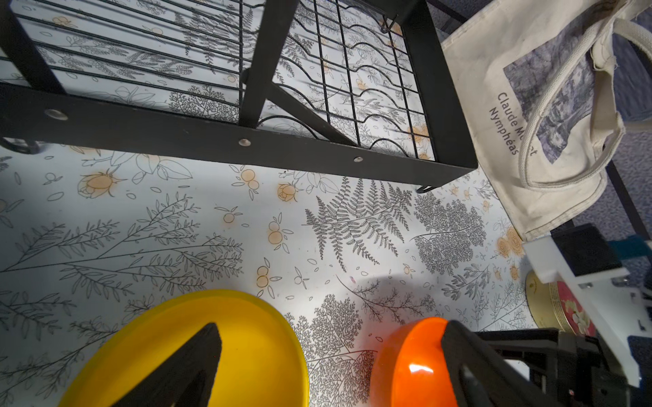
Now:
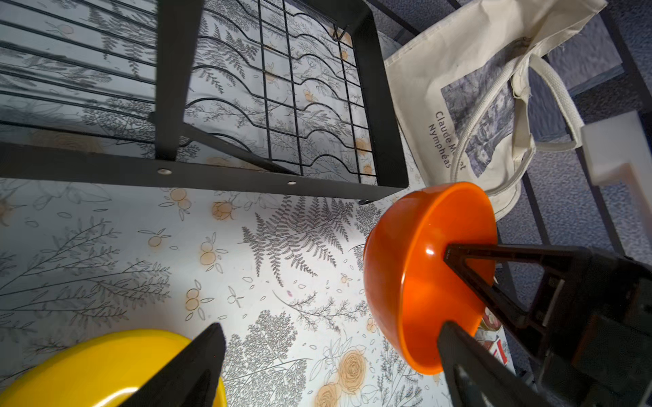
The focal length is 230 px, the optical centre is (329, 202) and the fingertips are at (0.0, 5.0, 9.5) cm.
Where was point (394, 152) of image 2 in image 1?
[458, 129]
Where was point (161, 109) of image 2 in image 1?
[255, 66]
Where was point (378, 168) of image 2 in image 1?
[437, 152]
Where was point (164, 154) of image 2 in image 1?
[247, 123]
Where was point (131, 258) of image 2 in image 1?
[209, 233]
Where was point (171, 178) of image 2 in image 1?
[250, 150]
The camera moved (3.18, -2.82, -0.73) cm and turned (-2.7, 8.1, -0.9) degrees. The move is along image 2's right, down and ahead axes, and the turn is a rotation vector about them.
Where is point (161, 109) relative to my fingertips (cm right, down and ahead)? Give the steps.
In image 1: (255, 66)
Lens distortion: small
With the camera's turn undone = (255, 66) rotated by (2.7, -8.1, 0.9) degrees = (217, 41)
Shift in y = 41 - 109 = -68 px
Pixels from centre = 41 - 202 = -161 px
Depth = (focal length * move down - pixels from centre * move ahead) / shift = (230 * (-2.82) - (-161) * (-0.73)) / (-68) = (-648.6 - 117.53) / (-68) = -766.13 / (-68) = 11.3 cm
Right of the camera ~ -8.3 cm
Down from the camera ~ -4.3 cm
From the fingertips = (right, down, depth) - fingertips = (-8.3, -4.3, 11.3) - (0.0, 5.0, 9.5) = (-8.3, -9.3, 1.8) cm
Between the fingers? no
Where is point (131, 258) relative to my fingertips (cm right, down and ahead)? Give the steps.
In image 1: (209, 233)
Lens distortion: small
With the camera's turn undone = (209, 233) rotated by (2.7, -8.1, 0.9) degrees = (164, 222)
Shift in y = 222 - 258 = -36 px
Pixels from centre = 222 - 202 = 20 px
Depth = (focal length * move down - pixels from centre * move ahead) / shift = (230 * (-2.82) - 20 * (-0.73)) / (-36) = (-648.6 - (-14.6)) / (-36) = -634 / (-36) = 17.6 cm
Right of the camera ~ -15.3 cm
Down from the camera ~ 4.1 cm
From the fingertips = (right, down, depth) - fingertips = (-15.3, 4.1, 17.6) - (0.0, 5.0, 9.5) = (-15.3, -0.9, 8.1) cm
Between the fingers? no
